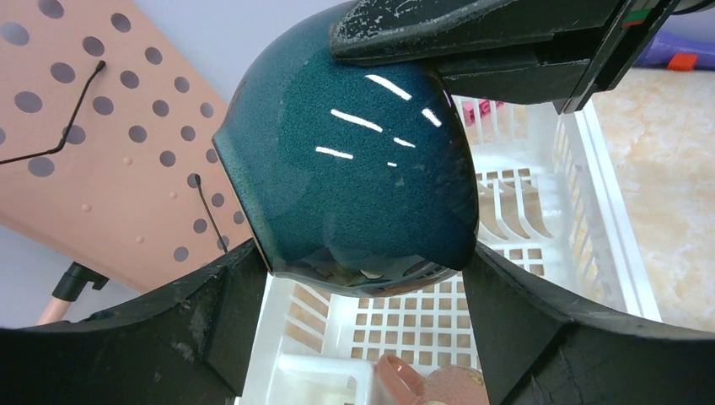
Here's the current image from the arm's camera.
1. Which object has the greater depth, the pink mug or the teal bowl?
the pink mug
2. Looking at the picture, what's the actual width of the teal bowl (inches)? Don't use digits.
three inches
